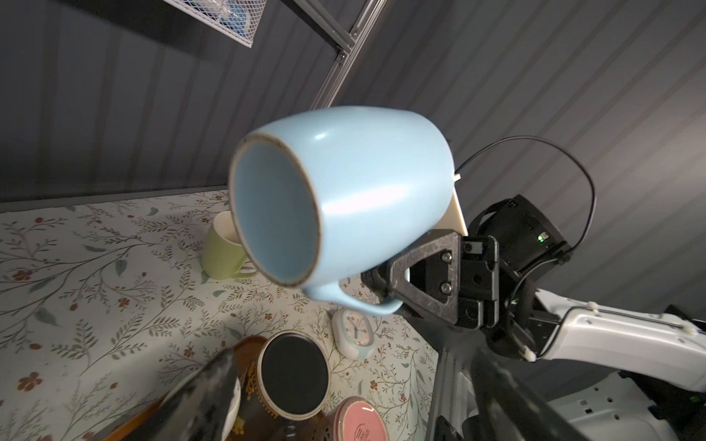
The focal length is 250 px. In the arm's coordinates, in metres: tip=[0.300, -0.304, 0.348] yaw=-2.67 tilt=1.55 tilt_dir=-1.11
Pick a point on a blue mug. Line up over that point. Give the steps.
Blue mug: pixel (342, 178)
Where the gripper would land: below the image
Offset right in the image ≈ -0.036 m
Offset up in the image ≈ 0.020 m
Image right, in the arm's axes = (cos(yaw), sin(yaw)) = (cos(-2.67), sin(-2.67)) = (-0.891, -0.454)
Image up, in the arm's axes = (-sin(yaw), cos(yaw)) = (0.454, -0.891)
Move = offset right × image right + offset up × image up = -0.036 × (-0.891, -0.454) + 0.020 × (0.454, -0.891) = (0.041, -0.001) m
Target = tip + move = (0.300, -0.304) + (0.041, -0.001) = (0.341, -0.305) m
Distance to move = √(0.041² + (-0.001)²) = 0.041 m
Already lined up (within 0.02 m)? 0.041 ≥ 0.02, so no
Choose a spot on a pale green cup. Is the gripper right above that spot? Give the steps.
Pale green cup: pixel (224, 258)
Where the gripper would land: below the image
Offset right in the image ≈ -0.099 m
Offset up in the image ≈ 0.293 m
Image right, in the arm's axes = (cos(yaw), sin(yaw)) = (cos(-2.67), sin(-2.67)) = (-0.891, -0.454)
Image up, in the arm's axes = (-sin(yaw), cos(yaw)) = (0.454, -0.891)
Move = offset right × image right + offset up × image up = -0.099 × (-0.891, -0.454) + 0.293 × (0.454, -0.891) = (0.221, -0.216) m
Target = tip + move = (0.300, -0.304) + (0.221, -0.216) = (0.521, -0.520) m
Distance to move = √(0.221² + (-0.216)²) = 0.309 m
Lined up (within 0.02 m)? 0.309 ≥ 0.02, so no
